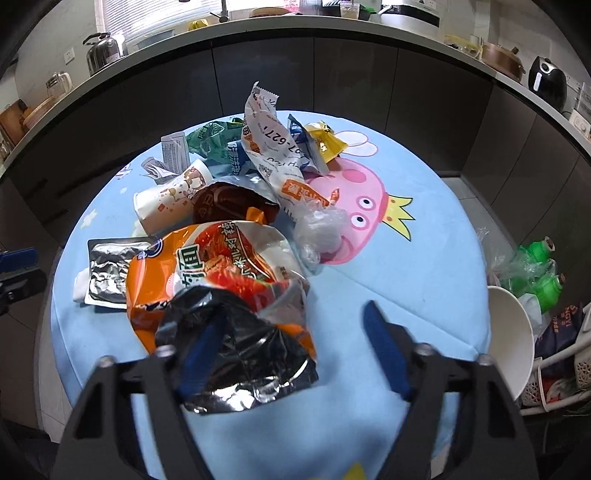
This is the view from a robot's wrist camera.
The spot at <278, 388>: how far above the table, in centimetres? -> 0.0 centimeters
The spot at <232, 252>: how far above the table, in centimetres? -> 1.8 centimeters
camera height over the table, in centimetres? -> 16.0 centimeters
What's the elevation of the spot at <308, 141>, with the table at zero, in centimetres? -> 3.3 centimeters
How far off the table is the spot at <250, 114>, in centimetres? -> 9.2 centimeters
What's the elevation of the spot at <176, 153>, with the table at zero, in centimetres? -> 4.7 centimeters
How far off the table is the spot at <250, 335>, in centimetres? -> 5.8 centimeters
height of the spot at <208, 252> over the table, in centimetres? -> 2.3 centimeters
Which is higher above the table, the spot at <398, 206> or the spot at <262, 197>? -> the spot at <262, 197>
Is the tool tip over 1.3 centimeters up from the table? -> yes
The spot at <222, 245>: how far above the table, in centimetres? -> 2.3 centimeters
